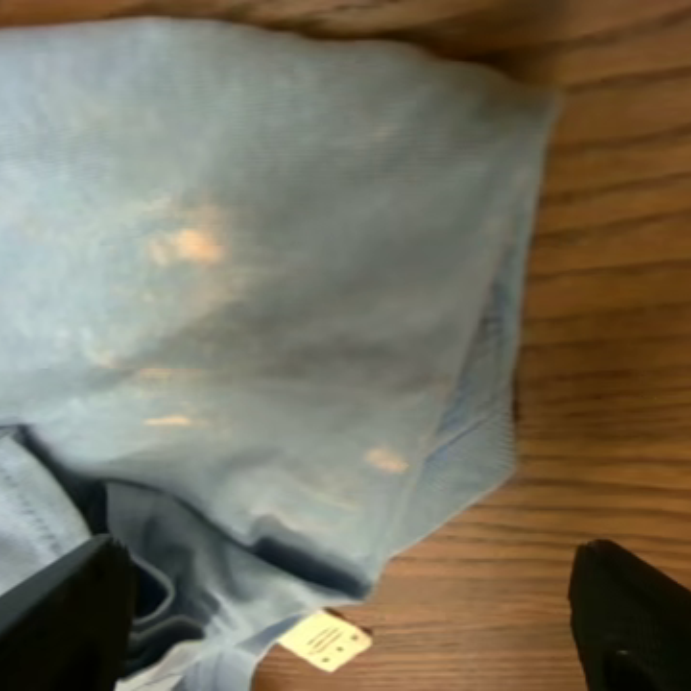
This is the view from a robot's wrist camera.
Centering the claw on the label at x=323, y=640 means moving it 0.9cm left and 10.7cm down.
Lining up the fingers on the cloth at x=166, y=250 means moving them 4.2cm left and 3.2cm up.
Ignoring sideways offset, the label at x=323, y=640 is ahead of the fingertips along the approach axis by 7.7cm.
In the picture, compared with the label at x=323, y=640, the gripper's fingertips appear higher.
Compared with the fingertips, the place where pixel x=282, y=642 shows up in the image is lower.
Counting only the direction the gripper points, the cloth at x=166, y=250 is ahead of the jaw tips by 6.5cm.
